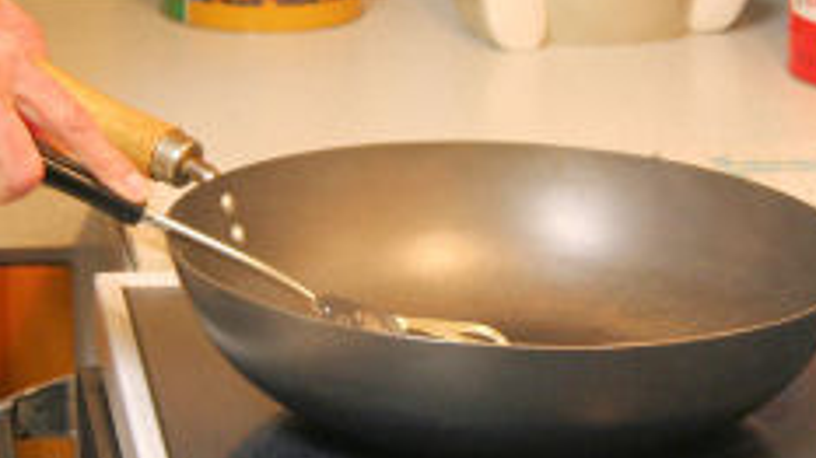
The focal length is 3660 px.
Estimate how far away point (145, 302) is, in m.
1.808
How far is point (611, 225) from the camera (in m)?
1.784
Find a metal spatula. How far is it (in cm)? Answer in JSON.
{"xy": [246, 260], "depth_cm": 163.8}
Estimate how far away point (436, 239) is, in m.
1.797
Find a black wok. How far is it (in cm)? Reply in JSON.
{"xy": [530, 267], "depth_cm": 178.3}
